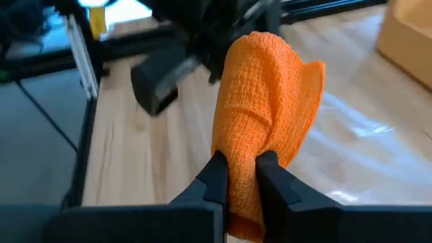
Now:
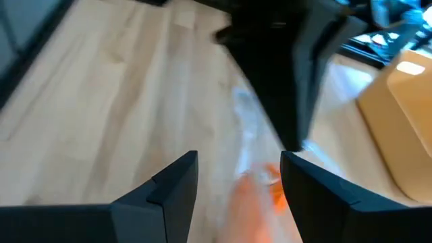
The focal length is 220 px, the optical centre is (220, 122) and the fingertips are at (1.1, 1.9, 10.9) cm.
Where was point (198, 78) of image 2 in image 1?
[209, 111]
